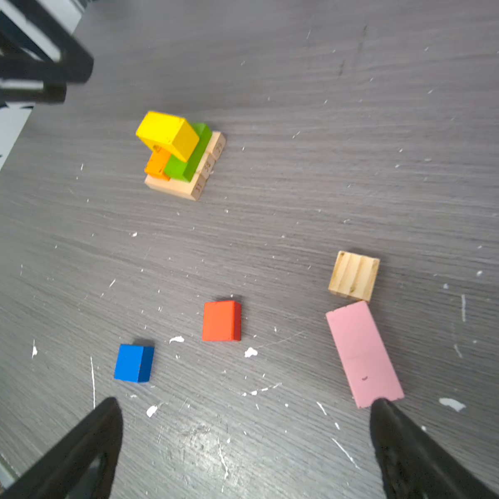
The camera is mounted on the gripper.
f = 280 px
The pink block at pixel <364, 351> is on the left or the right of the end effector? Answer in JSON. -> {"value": "right"}
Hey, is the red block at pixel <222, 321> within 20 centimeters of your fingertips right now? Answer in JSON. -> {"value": true}
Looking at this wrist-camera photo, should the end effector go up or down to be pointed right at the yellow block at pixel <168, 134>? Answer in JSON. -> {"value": "up"}
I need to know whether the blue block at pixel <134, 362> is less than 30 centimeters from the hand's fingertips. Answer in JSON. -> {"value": true}
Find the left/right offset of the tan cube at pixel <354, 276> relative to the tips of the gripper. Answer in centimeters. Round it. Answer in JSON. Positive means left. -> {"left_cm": -8}
